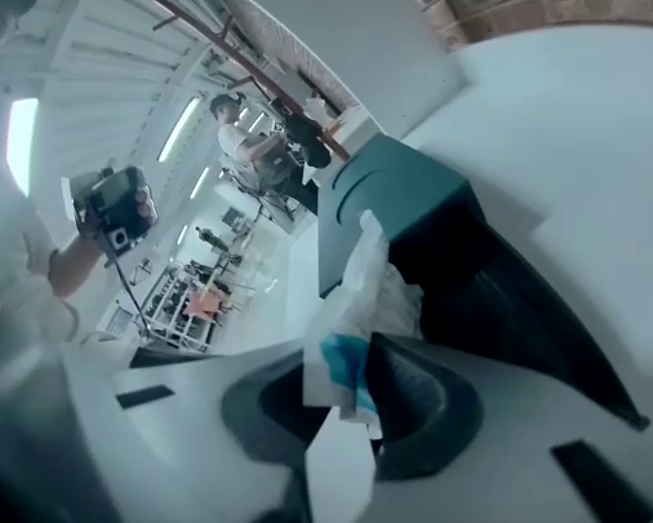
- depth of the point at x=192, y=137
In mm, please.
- 2862 millimeters
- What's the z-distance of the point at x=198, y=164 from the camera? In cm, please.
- 318.7 centimeters
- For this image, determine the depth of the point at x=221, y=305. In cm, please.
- 342.3 centimeters
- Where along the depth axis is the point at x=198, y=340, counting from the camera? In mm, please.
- 3365 millimeters
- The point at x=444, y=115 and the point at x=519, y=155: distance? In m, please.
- 0.214 meters
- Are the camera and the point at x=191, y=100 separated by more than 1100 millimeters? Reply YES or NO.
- YES
